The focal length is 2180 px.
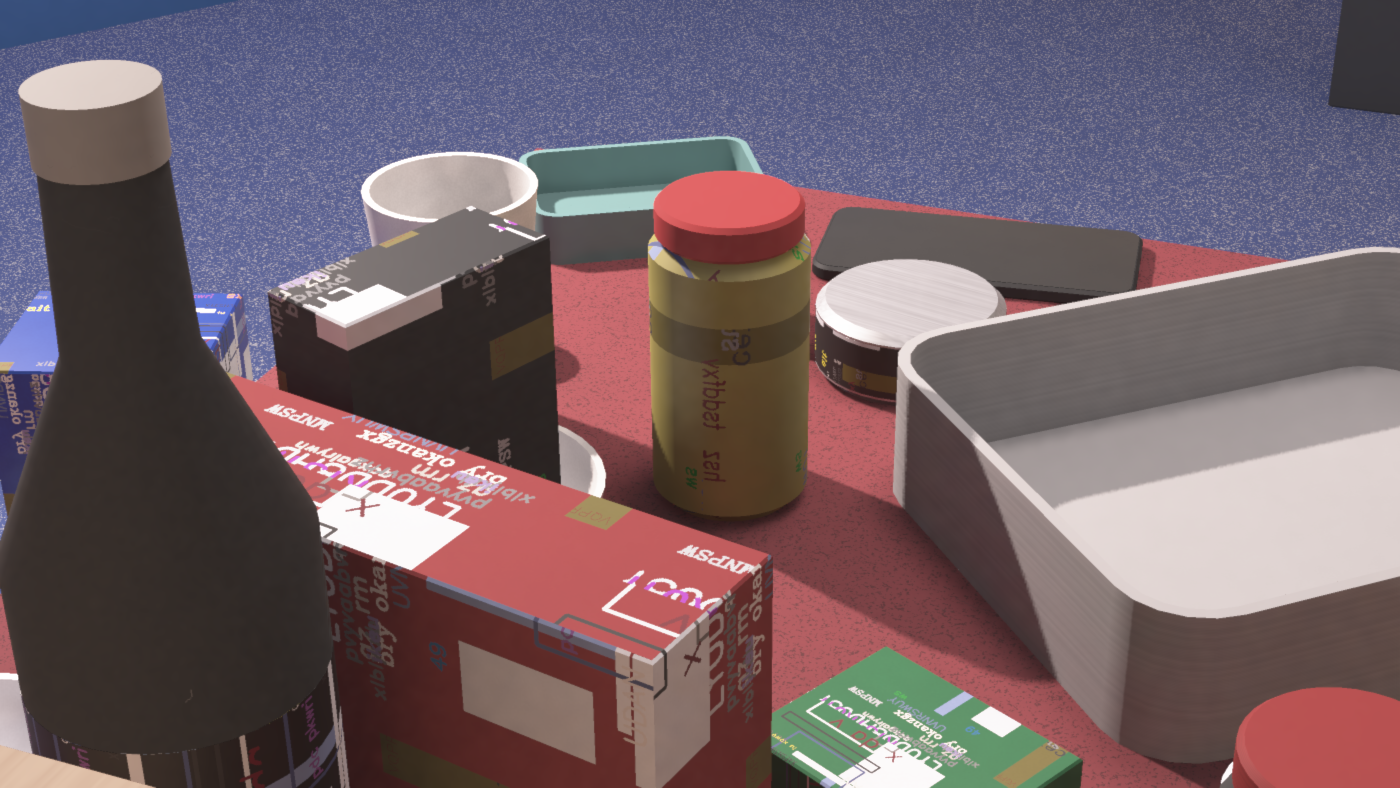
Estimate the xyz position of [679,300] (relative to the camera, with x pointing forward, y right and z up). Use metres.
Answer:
(0.829, -0.008, 0.036)

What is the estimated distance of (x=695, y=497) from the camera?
868 mm

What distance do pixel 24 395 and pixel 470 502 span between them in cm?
22.9

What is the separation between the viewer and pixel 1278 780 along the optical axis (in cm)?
57.7

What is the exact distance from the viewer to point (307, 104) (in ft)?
11.773

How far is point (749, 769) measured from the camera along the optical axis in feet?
1.950

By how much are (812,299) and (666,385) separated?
0.698ft

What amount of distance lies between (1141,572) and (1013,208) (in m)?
2.403

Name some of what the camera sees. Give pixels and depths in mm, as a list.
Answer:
- phone [988, 251]: 1077 mm
- jar [729, 344]: 831 mm

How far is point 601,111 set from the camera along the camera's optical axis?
11.643 feet

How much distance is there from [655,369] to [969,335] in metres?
0.133

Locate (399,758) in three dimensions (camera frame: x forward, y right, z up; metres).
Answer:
(0.603, -0.083, -0.101)

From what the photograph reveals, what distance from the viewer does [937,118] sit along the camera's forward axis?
350.9 centimetres

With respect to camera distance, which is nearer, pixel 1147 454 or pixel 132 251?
pixel 132 251

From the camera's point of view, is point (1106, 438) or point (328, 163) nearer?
point (1106, 438)

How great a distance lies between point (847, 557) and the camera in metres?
0.852

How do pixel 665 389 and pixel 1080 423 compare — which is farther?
pixel 1080 423

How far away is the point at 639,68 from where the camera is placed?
372.1cm
